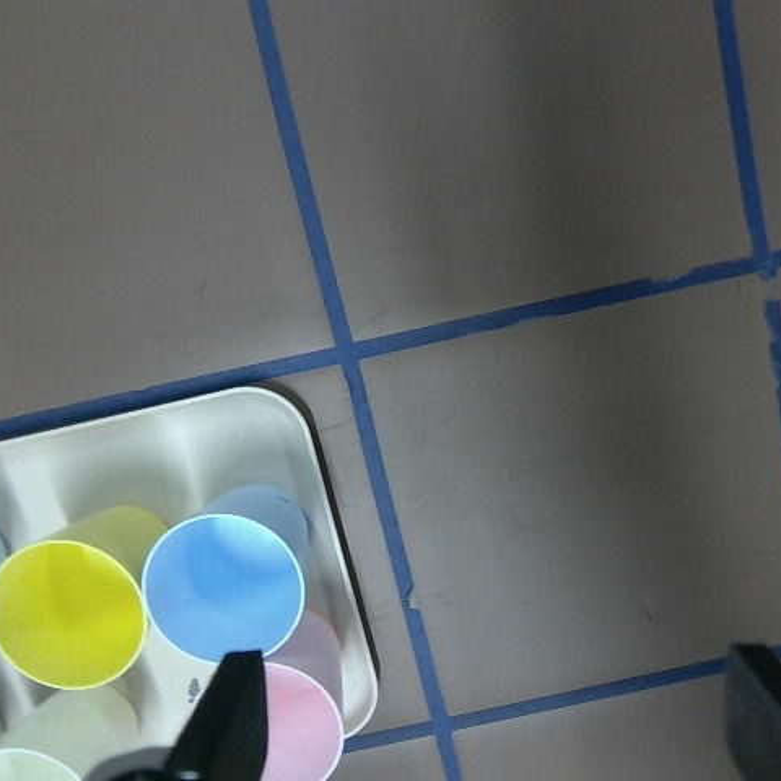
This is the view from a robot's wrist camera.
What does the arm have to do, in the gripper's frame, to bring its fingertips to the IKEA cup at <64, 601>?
20.0 cm to the left, then 7.2 cm down, then 21.2 cm forward

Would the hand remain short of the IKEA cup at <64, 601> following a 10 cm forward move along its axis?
yes

